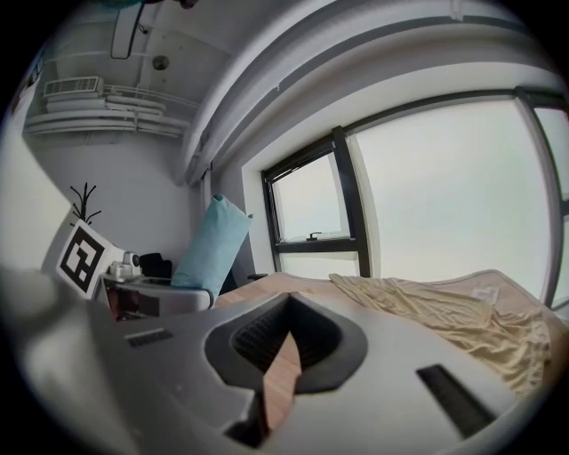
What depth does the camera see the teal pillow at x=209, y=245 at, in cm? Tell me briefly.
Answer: Its depth is about 14.5 centimeters.
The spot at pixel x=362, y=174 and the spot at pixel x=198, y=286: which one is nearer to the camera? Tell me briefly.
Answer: It's the spot at pixel x=198, y=286.
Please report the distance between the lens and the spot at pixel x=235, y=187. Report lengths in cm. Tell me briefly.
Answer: Maybe 140.6 centimeters.
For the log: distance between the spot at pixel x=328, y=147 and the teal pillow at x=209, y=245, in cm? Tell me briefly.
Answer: Approximately 113.9 centimeters.
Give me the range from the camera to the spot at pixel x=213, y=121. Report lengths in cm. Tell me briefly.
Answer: I'd say 152.0 centimeters.
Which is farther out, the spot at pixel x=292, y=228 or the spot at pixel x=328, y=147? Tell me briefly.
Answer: The spot at pixel x=292, y=228, by depth.
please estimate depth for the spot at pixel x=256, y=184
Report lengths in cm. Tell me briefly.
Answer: Looks like 142.3 centimeters.
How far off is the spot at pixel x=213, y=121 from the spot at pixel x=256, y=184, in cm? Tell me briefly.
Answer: Just about 128.9 centimeters.
